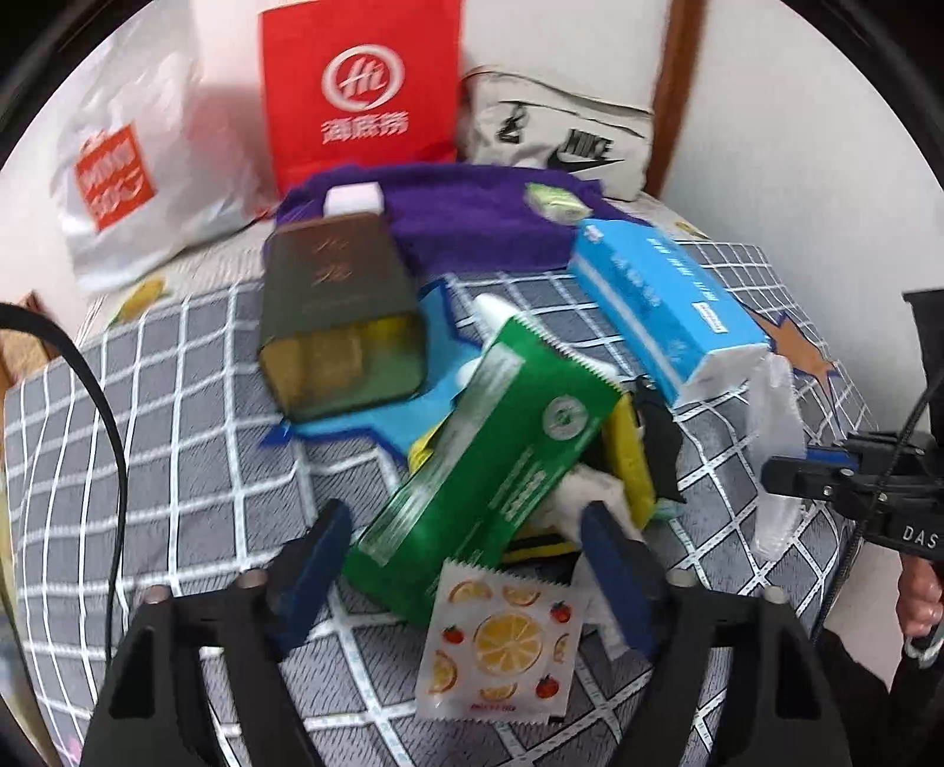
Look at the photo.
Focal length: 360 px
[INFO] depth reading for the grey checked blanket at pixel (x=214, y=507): 14.6 cm
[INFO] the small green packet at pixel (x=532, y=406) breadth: 4.3 cm
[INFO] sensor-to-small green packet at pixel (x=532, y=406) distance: 13.5 cm
